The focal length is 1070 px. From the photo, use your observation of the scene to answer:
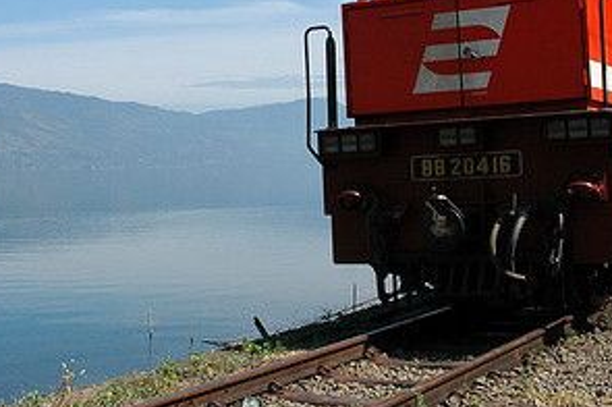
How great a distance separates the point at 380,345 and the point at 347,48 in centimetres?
255

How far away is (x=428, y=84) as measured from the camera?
9.00 metres

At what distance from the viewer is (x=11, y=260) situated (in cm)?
3761

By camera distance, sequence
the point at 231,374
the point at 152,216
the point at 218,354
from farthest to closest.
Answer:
the point at 152,216 > the point at 218,354 > the point at 231,374

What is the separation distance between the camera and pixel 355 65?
926 centimetres

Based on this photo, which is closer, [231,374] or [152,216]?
[231,374]

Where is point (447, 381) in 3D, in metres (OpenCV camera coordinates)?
(0.90, 1.13, 6.95)

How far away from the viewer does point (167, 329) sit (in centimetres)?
2008

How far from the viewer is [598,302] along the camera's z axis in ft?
31.8

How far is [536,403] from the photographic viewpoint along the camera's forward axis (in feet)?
22.4

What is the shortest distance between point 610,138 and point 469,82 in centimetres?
129

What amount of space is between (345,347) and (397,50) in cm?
256

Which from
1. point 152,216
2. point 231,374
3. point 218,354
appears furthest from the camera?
point 152,216

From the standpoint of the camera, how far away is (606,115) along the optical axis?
8.10 m

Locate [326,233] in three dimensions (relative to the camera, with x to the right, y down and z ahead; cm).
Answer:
(85, 122, 4434)

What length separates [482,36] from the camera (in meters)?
8.70

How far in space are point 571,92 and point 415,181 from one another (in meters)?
1.47

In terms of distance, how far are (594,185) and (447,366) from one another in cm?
179

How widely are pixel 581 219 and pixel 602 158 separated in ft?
1.69

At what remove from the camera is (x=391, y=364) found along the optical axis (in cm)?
827

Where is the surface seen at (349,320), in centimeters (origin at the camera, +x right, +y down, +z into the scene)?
(46, 122, 1134)

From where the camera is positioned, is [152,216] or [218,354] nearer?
[218,354]
